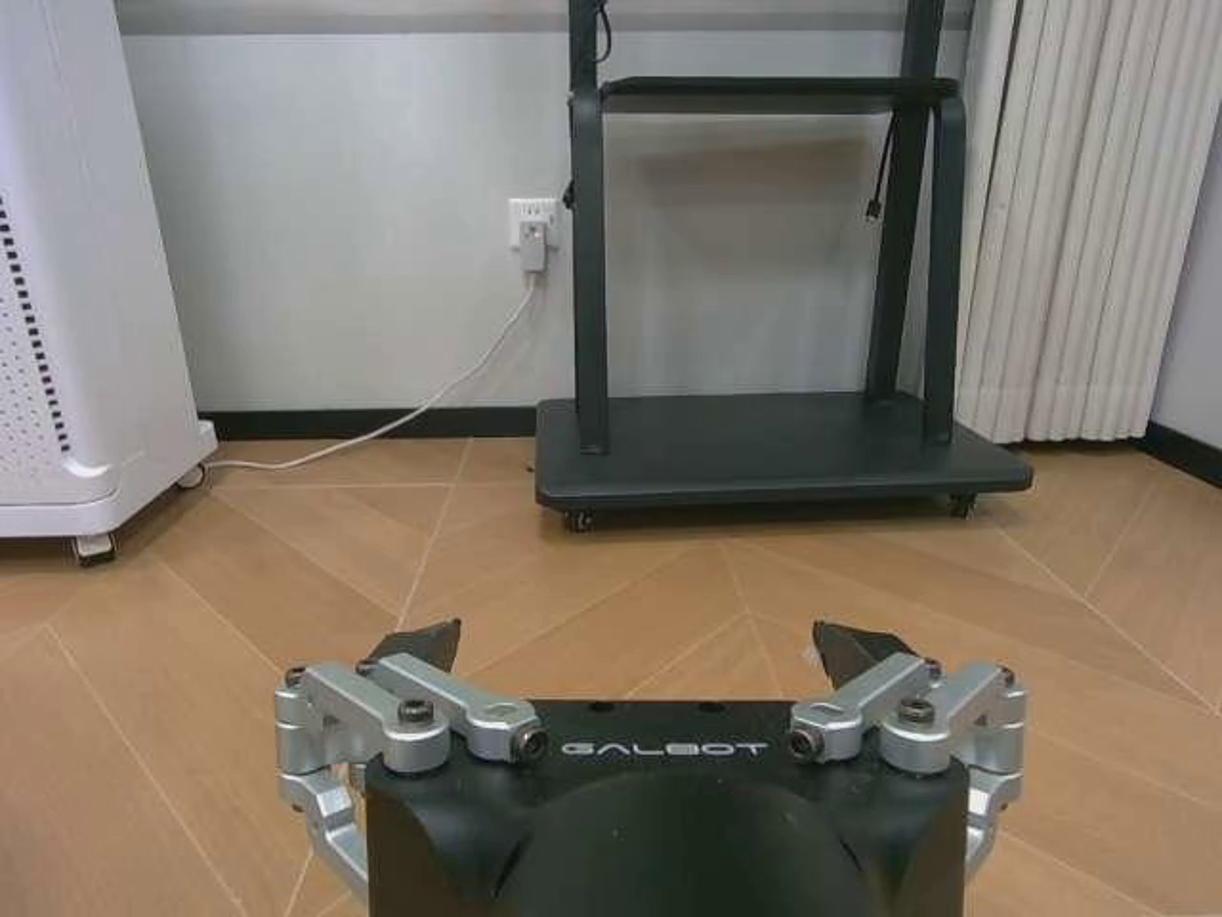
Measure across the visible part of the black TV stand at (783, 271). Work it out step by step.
True size ≈ 55.9 cm
Opposite edges: (783, 79), (783, 501)
Size in the image = 501 - 79 = 422 px
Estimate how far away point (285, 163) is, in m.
1.27
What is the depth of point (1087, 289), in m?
1.23
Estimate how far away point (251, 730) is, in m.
0.68
